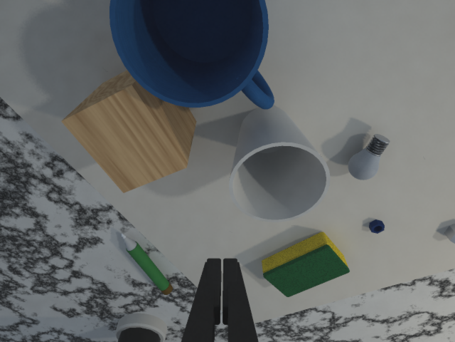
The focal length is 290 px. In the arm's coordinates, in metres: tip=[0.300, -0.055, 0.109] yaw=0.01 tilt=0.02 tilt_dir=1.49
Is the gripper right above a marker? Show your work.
Marker: pixel (147, 265)
Where the gripper would land: (225, 107)
Gap right in the image ≈ -0.112 m
Gap up in the image ≈ -0.231 m
Image right, in the arm's axes = (cos(yaw), sin(yaw)) = (cos(0.01), sin(0.01)) = (1.000, 0.010)
Image up, in the arm's axes = (-sin(yaw), cos(yaw)) = (-0.010, 1.000)
Move = gap right × image right + gap up × image up = -0.112 × (1.000, 0.010) + (-0.231) × (-0.010, 1.000) = (-0.110, -0.232) m
Goal = tip + move = (0.300, -0.055) + (-0.110, -0.232) = (0.190, -0.287) m
Length of the move = √((-0.110)² + (-0.232)²) = 0.257 m
Lined up (within 0.02 m)? 0.257 ≥ 0.02, so no
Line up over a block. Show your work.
Block: pixel (132, 132)
Where the gripper would land: (225, 107)
Gap right in the image ≈ -0.068 m
Gap up in the image ≈ 0.017 m (as if seen from straight overhead; perspective puts the point's pixel below the landing spot)
Image right, in the arm's axes = (cos(yaw), sin(yaw)) = (cos(0.01), sin(0.01)) = (1.000, 0.010)
Image up, in the arm's axes = (-sin(yaw), cos(yaw)) = (-0.010, 1.000)
Move = gap right × image right + gap up × image up = -0.068 × (1.000, 0.010) + 0.017 × (-0.010, 1.000) = (-0.068, 0.016) m
Goal = tip + move = (0.300, -0.055) + (-0.068, 0.016) = (0.232, -0.039) m
Length of the move = √((-0.068)² + 0.016²) = 0.070 m
Lined up before moving (within 0.02 m)? 0.070 ≥ 0.02, so no
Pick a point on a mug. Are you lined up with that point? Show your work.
Mug: pixel (194, 48)
Where the gripper would land: (225, 107)
Gap right in the image ≈ -0.027 m
Gap up in the image ≈ 0.057 m
Image right, in the arm's axes = (cos(yaw), sin(yaw)) = (cos(0.01), sin(0.01)) = (1.000, 0.010)
Image up, in the arm's axes = (-sin(yaw), cos(yaw)) = (-0.010, 1.000)
Move = gap right × image right + gap up × image up = -0.027 × (1.000, 0.010) + 0.057 × (-0.010, 1.000) = (-0.028, 0.057) m
Goal = tip + move = (0.300, -0.055) + (-0.028, 0.057) = (0.272, 0.002) m
Length of the move = √((-0.028)² + 0.057²) = 0.064 m
Lined up (within 0.02 m)? 0.064 ≥ 0.02, so no
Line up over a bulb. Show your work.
Bulb: pixel (368, 159)
Where the gripper would land: (225, 107)
Gap right in the image ≈ 0.148 m
Gap up in the image ≈ -0.045 m
Image right, in the arm's axes = (cos(yaw), sin(yaw)) = (cos(0.01), sin(0.01)) = (1.000, 0.010)
Image up, in the arm's axes = (-sin(yaw), cos(yaw)) = (-0.010, 1.000)
Move = gap right × image right + gap up × image up = 0.148 × (1.000, 0.010) + (-0.045) × (-0.010, 1.000) = (0.148, -0.044) m
Goal = tip + move = (0.300, -0.055) + (0.148, -0.044) = (0.448, -0.099) m
Length of the move = √(0.148² + (-0.044)²) = 0.154 m
Lined up before moving (within 0.02 m)? 0.154 ≥ 0.02, so no
